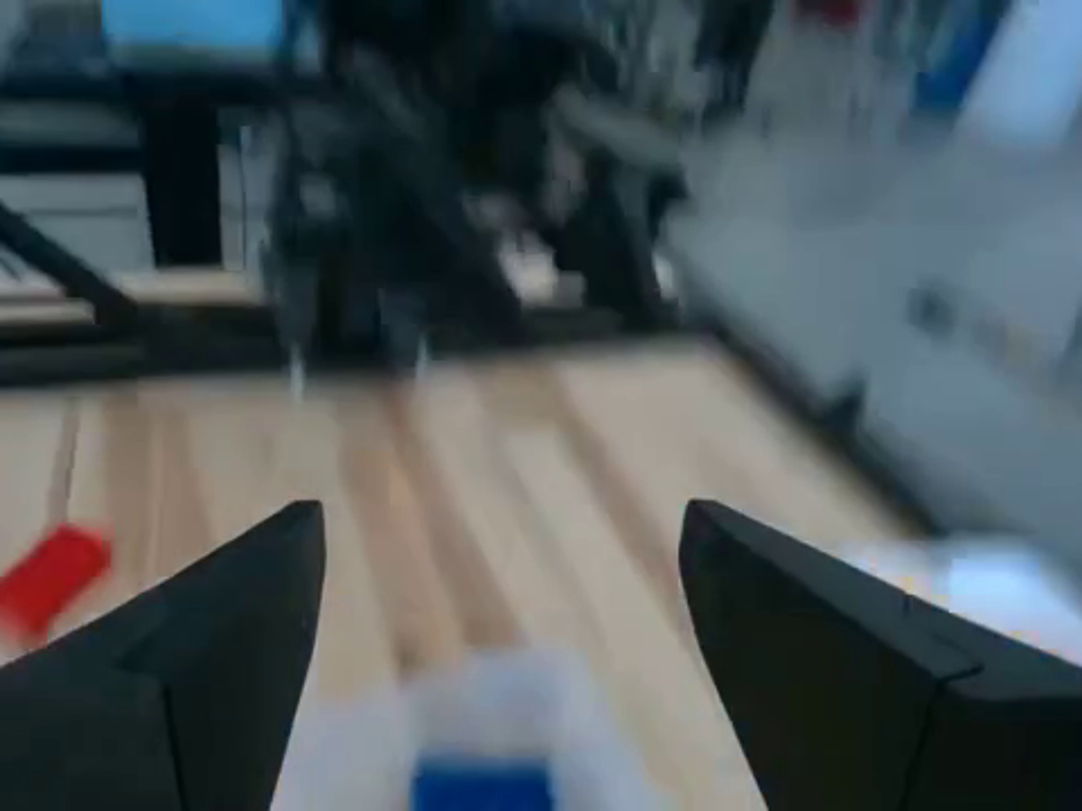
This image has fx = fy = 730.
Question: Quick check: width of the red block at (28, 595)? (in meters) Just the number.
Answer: 0.034

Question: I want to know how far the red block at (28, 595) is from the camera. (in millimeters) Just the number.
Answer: 386

